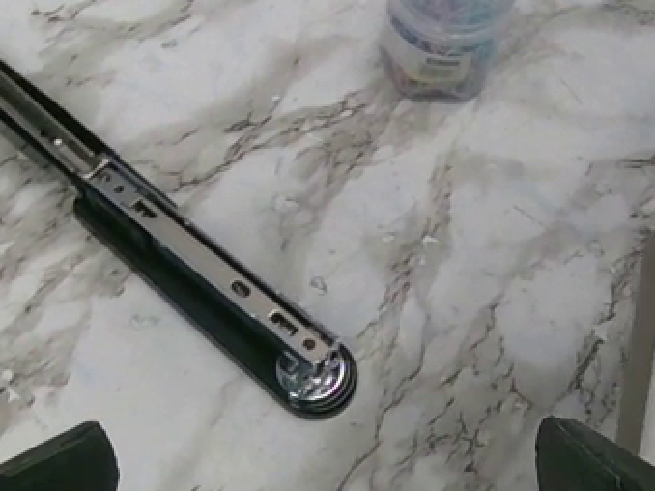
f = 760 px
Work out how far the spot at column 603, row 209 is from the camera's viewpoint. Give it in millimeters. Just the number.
376
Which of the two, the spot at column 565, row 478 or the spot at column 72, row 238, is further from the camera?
spot at column 72, row 238
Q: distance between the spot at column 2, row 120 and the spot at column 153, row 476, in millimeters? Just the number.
171
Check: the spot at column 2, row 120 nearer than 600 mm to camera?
Yes
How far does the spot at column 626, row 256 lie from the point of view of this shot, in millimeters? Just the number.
366
